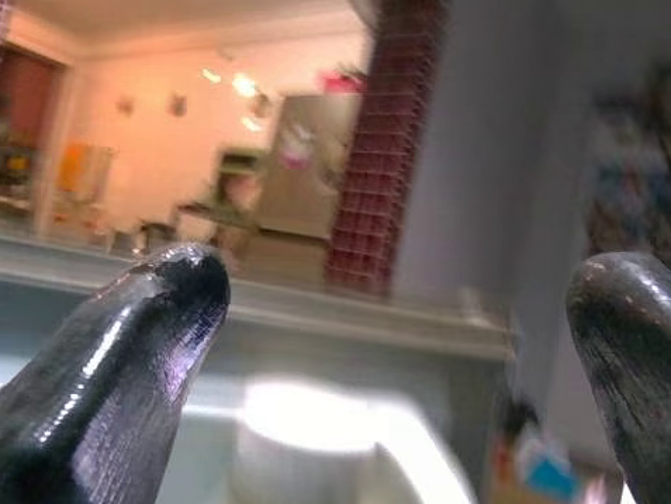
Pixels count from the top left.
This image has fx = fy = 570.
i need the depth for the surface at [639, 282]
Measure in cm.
8.1 cm.
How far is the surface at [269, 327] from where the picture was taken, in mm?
160 mm.
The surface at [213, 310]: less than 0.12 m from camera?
Yes.
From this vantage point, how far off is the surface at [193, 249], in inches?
3.7 in.
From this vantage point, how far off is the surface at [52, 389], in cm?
6.2 cm.
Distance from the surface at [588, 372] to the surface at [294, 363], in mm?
88 mm.
